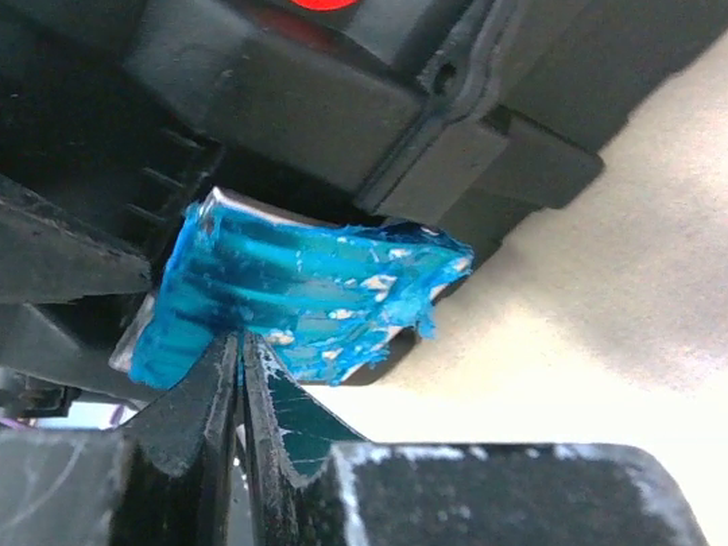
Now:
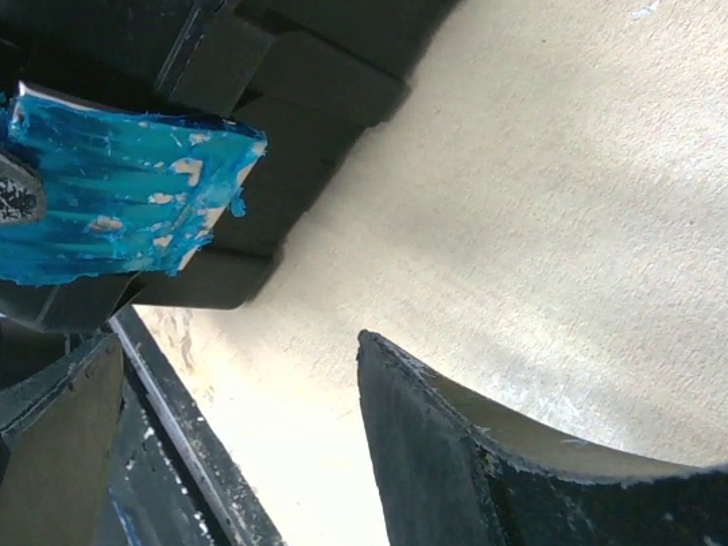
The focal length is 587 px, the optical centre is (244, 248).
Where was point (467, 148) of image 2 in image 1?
[634, 242]
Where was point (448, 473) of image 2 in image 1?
on the gripper
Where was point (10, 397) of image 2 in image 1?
on the gripper
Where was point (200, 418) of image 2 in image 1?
hidden
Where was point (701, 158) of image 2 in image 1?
out of view
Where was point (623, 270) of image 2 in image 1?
out of view
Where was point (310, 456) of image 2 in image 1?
out of view
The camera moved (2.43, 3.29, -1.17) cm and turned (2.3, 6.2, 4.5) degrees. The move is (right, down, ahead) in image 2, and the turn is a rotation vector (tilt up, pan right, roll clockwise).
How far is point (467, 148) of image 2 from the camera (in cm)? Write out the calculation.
Match in image 1: (634, 242)
Lens distortion: small
With the camera's turn undone = (634, 242) rotated by (-2.3, -6.2, -4.5) degrees = (547, 239)
Parallax in y = 239 - 148 = 91 px
Pixels from centre = 239 - 248 = -9 px
Depth = (focal length * move down - pixels from centre * move ahead) / parallax = (587 * 3.29 - (-9) * (-1.17)) / 91 = (1931.23 - 10.53) / 91 = 1920.7 / 91 = 21.1 cm
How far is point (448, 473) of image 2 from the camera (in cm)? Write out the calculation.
Match in image 1: it moves with the camera, so can't triangulate
Estimated depth ~ 8.3 cm
